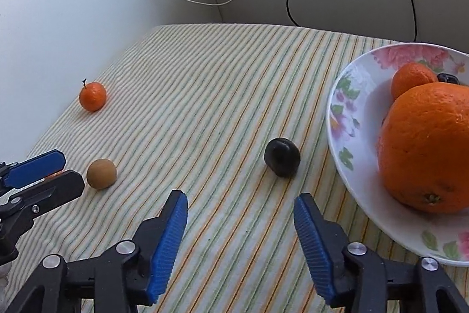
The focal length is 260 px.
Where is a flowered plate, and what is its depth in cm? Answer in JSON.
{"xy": [358, 87], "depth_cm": 17.0}
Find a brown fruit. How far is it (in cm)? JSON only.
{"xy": [101, 173], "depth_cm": 19.2}
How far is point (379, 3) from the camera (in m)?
0.363
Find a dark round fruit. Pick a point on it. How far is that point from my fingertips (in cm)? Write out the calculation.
Where the fingertips would meet: pixel (239, 203), depth ≈ 12.9 cm
Dark round fruit: pixel (281, 154), depth ≈ 16.1 cm
Forward = object depth - fingertip depth = 16.1 - 12.9 = 3.2 cm
Right of the fingertips ≈ 2.6 cm
Down from the fingertips ≈ -2.3 cm
Distance = √(forward² + right² + down²) = √(3.2² + 2.6² + (-2.3)²) = 4.7 cm
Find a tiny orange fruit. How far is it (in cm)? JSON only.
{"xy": [412, 74], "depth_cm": 14.4}
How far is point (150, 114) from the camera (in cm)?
25.1
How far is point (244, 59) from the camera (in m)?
0.267
